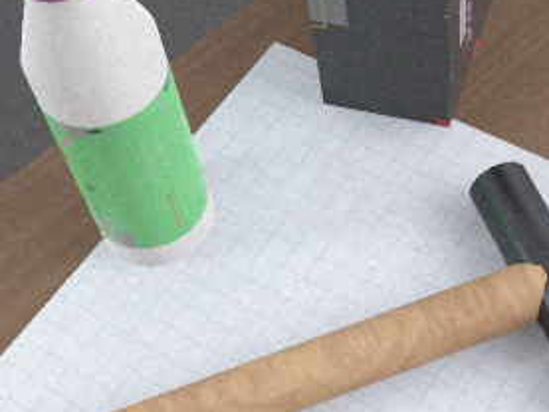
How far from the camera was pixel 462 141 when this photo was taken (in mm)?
514

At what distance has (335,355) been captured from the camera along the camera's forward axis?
1.418ft

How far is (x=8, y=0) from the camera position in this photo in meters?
1.77

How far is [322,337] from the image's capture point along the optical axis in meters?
0.44

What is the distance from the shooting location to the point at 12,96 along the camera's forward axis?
1652 millimetres

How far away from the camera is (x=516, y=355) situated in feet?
1.47

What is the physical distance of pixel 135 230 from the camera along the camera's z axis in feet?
1.56
